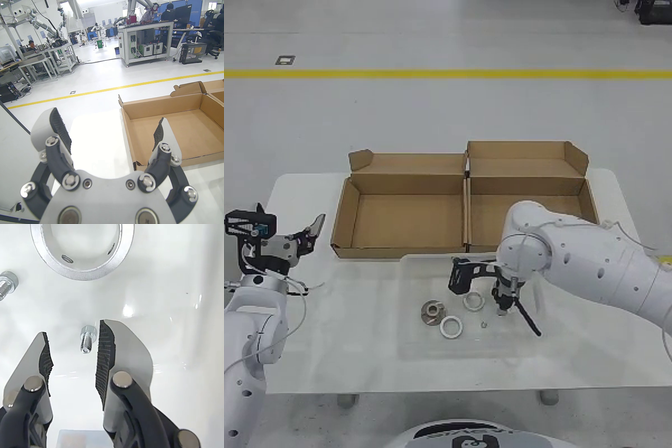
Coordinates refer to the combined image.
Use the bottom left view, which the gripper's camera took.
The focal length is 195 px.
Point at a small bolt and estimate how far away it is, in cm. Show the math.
Location: (87, 339)
Edge pixels: (88, 325), (88, 353)
Span in pixels = 353 - 325 = 28 px
True span ~ 2.2 cm
Distance from the camera = focal length * true span / span in pixels = 195 * 2.2 / 28 = 15.3 cm
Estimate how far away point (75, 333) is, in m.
0.15
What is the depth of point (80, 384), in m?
0.19
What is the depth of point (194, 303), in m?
0.12
